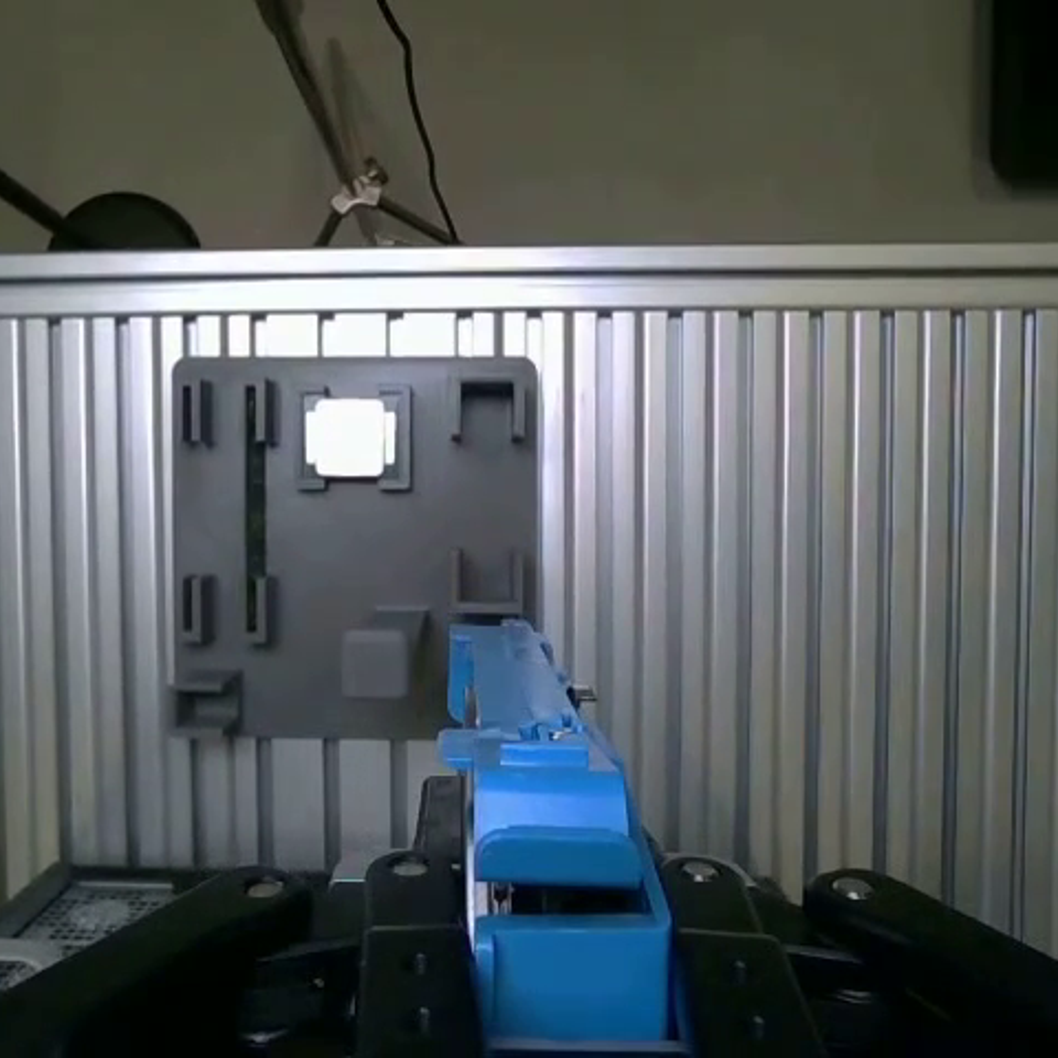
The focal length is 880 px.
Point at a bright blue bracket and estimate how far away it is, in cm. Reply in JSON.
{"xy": [571, 979], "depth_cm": 9.7}
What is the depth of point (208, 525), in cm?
49.0
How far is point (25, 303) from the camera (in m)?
0.496
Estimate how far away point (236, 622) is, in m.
0.490
